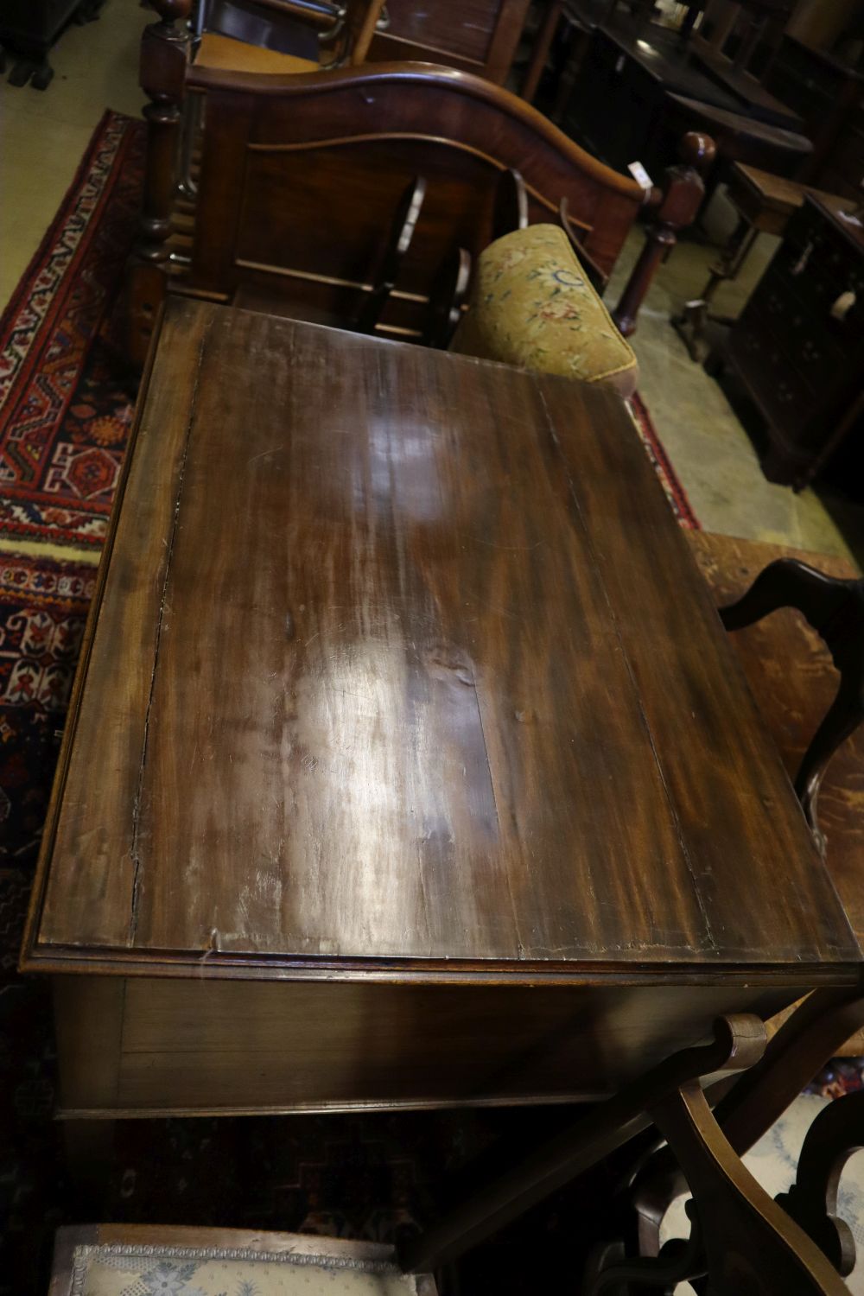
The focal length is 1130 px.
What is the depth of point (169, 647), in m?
1.370
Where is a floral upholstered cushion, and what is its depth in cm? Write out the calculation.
Location: (543, 313)
Opposite edges: (478, 259), (635, 388)
Span in pixels = sqrt((635 - 478)**2 + (388 - 259)**2) = 203 px
Real span ~ 38.0 cm
Distance = focal length * real span / span in pixels = 1130 * 38.0 / 203 = 211.5 cm
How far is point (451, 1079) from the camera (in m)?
1.516
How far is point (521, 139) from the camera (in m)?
2.468
